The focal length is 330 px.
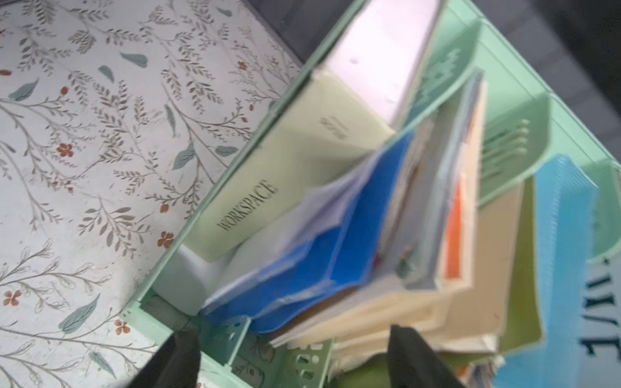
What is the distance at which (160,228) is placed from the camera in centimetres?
33.5

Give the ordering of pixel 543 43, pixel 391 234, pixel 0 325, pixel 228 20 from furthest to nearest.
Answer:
pixel 228 20
pixel 543 43
pixel 0 325
pixel 391 234

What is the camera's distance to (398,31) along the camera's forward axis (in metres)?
0.180

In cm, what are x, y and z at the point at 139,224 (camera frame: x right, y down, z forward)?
(-17.5, 2.8, 32.5)

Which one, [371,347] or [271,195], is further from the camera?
[371,347]

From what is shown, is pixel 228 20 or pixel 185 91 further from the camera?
pixel 228 20

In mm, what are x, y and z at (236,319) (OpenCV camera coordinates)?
(-61, 94, 272)

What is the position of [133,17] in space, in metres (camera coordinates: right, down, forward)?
(-0.229, -0.214, 0.388)

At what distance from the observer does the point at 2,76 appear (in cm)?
29.1

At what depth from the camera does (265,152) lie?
0.586ft

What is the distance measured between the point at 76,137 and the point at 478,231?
1.213ft

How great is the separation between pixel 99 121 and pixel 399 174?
317 millimetres

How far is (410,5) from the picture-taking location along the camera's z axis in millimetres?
200

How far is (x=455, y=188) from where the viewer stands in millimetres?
179

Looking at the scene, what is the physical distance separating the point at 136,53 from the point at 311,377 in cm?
38.9

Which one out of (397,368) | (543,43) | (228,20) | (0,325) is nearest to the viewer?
(397,368)

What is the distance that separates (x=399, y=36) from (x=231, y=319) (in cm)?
23.4

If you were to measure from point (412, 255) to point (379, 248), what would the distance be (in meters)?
0.030

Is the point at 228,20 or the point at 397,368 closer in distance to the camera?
the point at 397,368

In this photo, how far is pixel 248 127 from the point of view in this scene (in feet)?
1.431

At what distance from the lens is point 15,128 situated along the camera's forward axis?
0.943 feet

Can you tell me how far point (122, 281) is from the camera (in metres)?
0.304

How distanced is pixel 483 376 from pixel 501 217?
8.9 cm
